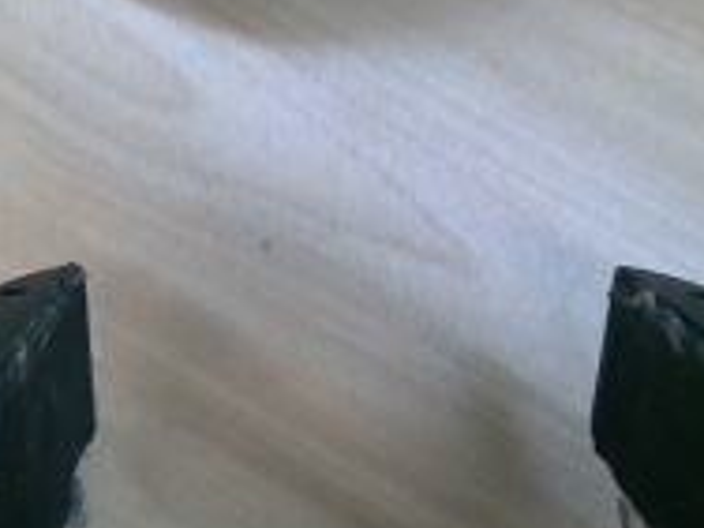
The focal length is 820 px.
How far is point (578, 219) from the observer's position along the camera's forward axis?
0.131 m

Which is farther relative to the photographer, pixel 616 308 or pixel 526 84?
pixel 526 84

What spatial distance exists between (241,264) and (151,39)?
40 millimetres

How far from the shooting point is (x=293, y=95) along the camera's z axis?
130 mm

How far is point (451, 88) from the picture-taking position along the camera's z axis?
13.3cm

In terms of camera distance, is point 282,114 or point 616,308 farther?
point 282,114

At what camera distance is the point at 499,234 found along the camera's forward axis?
0.129 metres

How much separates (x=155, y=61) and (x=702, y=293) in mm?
86

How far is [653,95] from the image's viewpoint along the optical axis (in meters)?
0.137

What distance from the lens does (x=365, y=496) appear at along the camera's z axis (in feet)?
0.383

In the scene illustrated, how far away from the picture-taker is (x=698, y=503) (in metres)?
0.081

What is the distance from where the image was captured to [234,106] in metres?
0.128

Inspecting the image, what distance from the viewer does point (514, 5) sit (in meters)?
0.138

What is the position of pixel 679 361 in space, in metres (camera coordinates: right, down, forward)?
(0.033, 0.010, 0.084)

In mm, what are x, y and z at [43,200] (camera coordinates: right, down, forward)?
(-47, -10, 121)

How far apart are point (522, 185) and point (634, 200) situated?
1.8 cm

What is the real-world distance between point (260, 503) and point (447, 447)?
0.093 feet

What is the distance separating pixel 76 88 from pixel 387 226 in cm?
5.4

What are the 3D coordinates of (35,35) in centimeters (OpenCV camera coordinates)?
(-5.1, -3.7, 12.7)

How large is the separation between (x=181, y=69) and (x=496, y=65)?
0.051 meters

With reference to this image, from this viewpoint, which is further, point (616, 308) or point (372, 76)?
point (372, 76)
